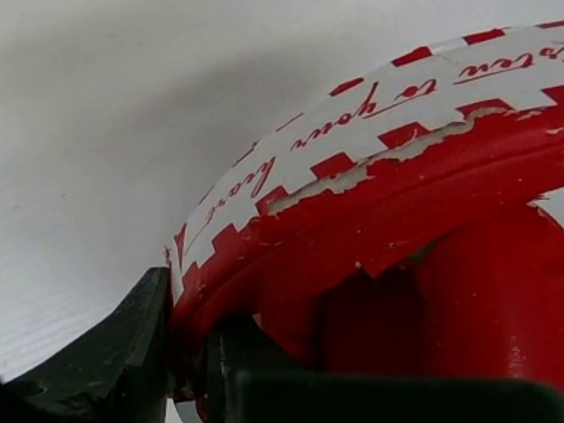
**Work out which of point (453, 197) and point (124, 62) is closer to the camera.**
point (453, 197)

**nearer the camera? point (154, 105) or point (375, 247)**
point (375, 247)

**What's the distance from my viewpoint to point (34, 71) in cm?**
25.3 centimeters

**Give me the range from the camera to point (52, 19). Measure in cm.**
25.3 centimeters

